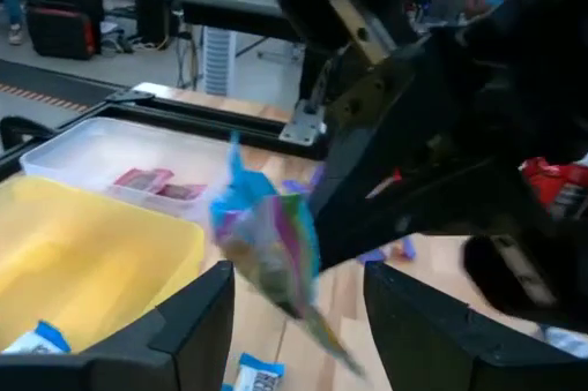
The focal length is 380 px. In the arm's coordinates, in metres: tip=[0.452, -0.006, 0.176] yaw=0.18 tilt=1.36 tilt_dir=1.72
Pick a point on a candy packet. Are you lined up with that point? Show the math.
Candy packet: at (269, 247)
Where the gripper would land if lowered straight down: (301, 276)
Error right in the picture: about -0.012 m
Error up in the picture: about -0.002 m
Picture right, in the arm's axes = (cos(yaw), sin(yaw)) = (cos(0.18), sin(0.18)) = (0.984, 0.179)
Picture up, in the arm's axes = (-sin(yaw), cos(yaw)) = (-0.179, 0.984)
Move = error right * picture right + error up * picture up = -0.012 * (0.984, 0.179) + (-0.002) * (-0.179, 0.984) = (-0.011, -0.004) m
Goal = tip + move = (0.452, -0.006) + (-0.011, -0.004) = (0.441, -0.010) m
Distance to move = sqrt((-0.011)^2 + (-0.004)^2) = 0.012 m
Lined up (within 0.02 m)? 0.012 < 0.02, so yes
